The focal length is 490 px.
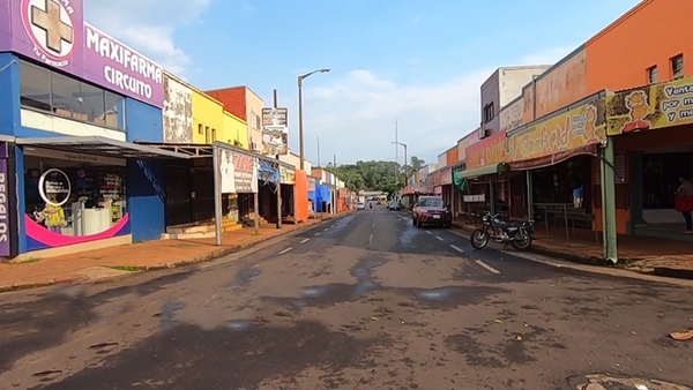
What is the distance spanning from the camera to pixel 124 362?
5.20 meters

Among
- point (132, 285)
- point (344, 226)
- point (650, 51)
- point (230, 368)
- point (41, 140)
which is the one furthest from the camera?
point (344, 226)

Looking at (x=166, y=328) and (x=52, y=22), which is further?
(x=52, y=22)

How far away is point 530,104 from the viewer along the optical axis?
2461 centimetres

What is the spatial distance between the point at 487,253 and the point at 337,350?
405 inches

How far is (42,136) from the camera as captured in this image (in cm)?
1384

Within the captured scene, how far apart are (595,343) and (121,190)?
16.7m

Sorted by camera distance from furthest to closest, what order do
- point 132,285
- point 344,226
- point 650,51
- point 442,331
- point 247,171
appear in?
point 344,226 → point 247,171 → point 650,51 → point 132,285 → point 442,331

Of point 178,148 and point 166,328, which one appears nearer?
point 166,328

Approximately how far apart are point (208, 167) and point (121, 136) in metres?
5.76

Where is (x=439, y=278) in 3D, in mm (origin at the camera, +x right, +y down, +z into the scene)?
(1925, 1734, 10203)

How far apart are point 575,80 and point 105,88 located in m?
17.8

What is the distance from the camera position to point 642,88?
1115cm

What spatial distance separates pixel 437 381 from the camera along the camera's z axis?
456 centimetres

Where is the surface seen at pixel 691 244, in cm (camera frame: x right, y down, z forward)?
(933, 133, 1334)

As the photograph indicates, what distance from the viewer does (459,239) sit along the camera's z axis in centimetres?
2003

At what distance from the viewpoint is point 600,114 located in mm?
11906

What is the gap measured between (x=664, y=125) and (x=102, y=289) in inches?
491

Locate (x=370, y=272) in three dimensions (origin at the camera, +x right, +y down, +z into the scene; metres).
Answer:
(0.53, 1.76, 11.09)

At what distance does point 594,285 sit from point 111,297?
8.88m

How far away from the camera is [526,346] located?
218 inches

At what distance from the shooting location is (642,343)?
18.4ft
